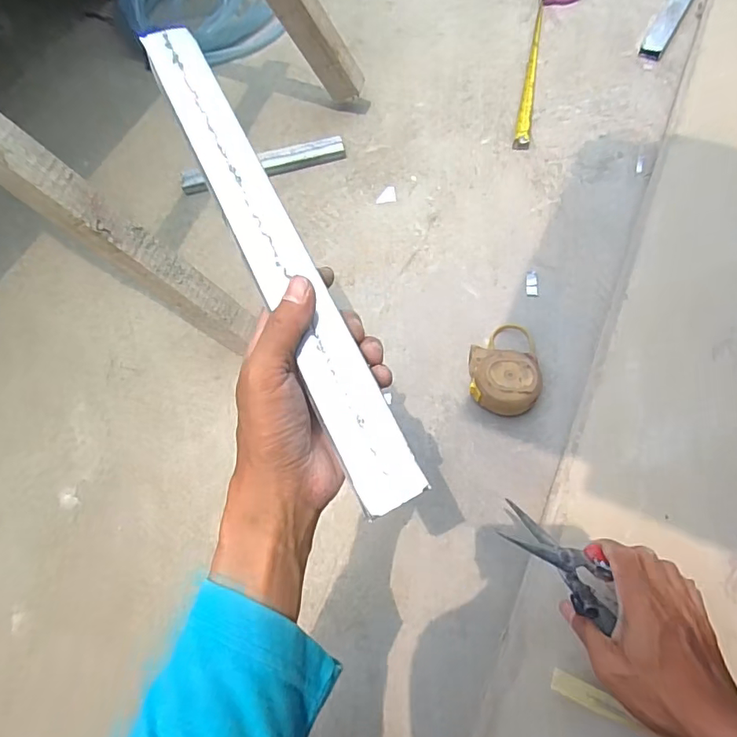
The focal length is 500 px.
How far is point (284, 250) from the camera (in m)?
0.300
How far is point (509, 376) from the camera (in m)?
0.552
